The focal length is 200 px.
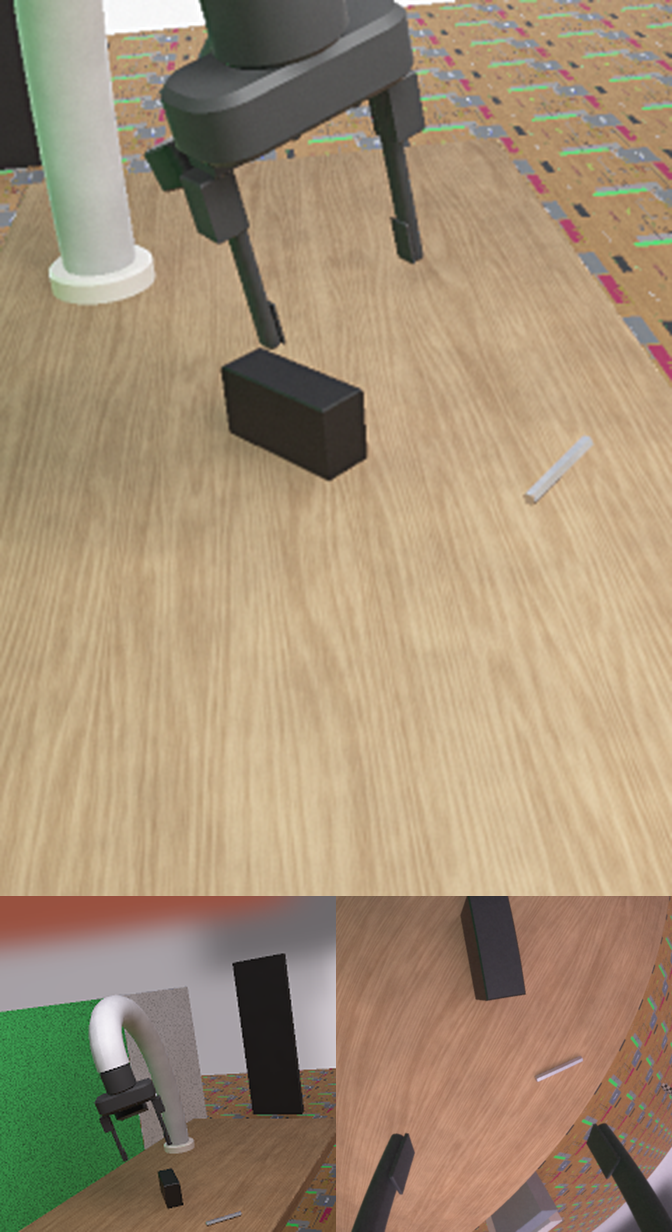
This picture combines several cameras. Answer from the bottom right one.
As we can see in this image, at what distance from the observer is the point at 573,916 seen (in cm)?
19.9

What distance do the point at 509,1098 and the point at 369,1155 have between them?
0.725 feet

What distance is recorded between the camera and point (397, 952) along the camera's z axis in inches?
6.19

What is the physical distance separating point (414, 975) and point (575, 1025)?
0.20 meters

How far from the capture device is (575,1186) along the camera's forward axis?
1638mm

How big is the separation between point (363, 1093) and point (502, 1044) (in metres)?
0.18

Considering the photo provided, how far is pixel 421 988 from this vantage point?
17.9 cm

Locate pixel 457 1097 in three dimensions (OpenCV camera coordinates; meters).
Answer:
(-0.055, 0.040, 0.231)

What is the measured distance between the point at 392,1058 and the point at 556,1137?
274 millimetres

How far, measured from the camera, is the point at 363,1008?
0.16 m

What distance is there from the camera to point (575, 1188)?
1.66m

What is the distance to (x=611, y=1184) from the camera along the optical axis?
2009 millimetres

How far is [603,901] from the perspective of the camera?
202 mm

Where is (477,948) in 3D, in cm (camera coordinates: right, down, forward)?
(-1.9, -9.1, 13.8)

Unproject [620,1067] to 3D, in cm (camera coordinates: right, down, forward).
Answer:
(81.1, 2.1, 122.3)

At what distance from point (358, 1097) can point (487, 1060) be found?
0.16 metres

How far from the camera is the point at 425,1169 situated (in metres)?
0.26

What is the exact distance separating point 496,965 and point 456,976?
5.9 centimetres

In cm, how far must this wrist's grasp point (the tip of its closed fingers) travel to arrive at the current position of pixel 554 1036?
18.9
